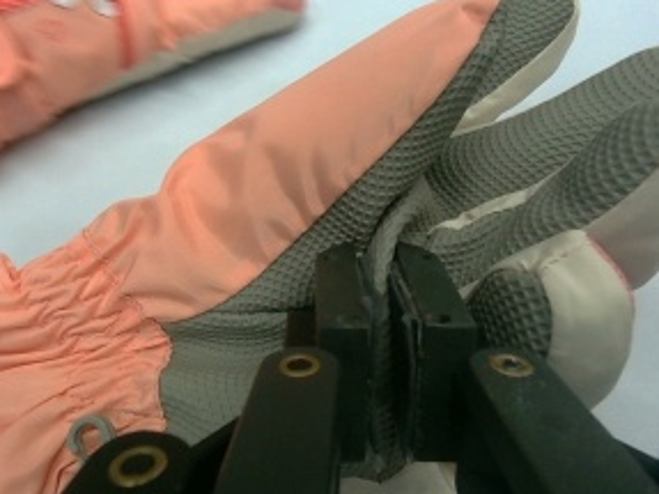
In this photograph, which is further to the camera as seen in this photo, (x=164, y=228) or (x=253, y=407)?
(x=164, y=228)

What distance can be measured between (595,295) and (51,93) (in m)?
0.20

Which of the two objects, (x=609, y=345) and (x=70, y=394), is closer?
(x=609, y=345)

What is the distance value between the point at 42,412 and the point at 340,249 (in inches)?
3.26

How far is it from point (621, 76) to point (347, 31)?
15.6cm

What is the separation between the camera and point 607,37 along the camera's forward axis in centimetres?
22.3

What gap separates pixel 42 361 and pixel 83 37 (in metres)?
0.12

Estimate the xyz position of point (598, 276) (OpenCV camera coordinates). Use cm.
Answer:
(4.3, 0.5, 7.9)

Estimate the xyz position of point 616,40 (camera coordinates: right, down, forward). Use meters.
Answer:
(0.128, -0.092, 0.222)

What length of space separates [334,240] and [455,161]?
0.114ft

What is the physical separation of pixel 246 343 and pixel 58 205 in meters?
0.11

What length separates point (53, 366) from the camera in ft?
0.44

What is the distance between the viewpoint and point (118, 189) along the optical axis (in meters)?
0.19

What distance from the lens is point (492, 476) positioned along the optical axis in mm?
63

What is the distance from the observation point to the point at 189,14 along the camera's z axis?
20.1 cm

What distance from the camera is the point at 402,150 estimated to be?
0.333ft

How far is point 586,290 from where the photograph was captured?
78 mm

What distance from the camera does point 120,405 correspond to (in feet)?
0.41

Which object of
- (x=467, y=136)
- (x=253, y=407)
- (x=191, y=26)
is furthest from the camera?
(x=191, y=26)

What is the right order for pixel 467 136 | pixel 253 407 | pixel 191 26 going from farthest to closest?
1. pixel 191 26
2. pixel 467 136
3. pixel 253 407

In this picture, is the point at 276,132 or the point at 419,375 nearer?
the point at 419,375

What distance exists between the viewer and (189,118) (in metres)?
0.21

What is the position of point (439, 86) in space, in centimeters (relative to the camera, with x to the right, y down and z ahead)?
(2.2, -3.2, 9.9)
